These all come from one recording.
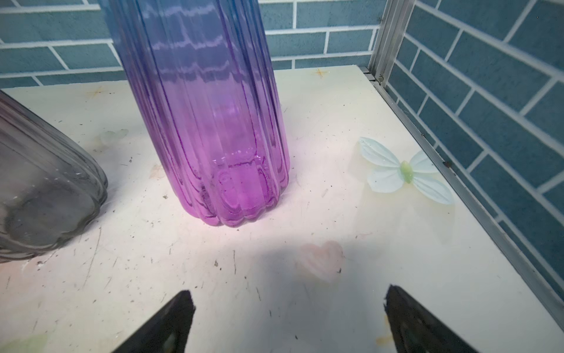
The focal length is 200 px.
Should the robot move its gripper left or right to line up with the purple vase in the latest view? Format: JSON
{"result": "left"}
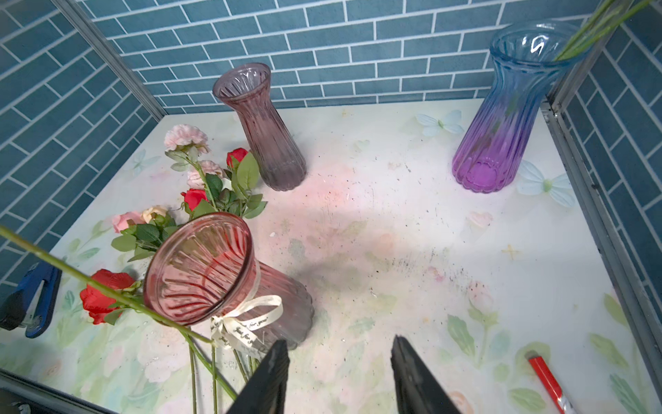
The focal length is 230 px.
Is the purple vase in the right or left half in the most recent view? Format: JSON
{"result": "right"}
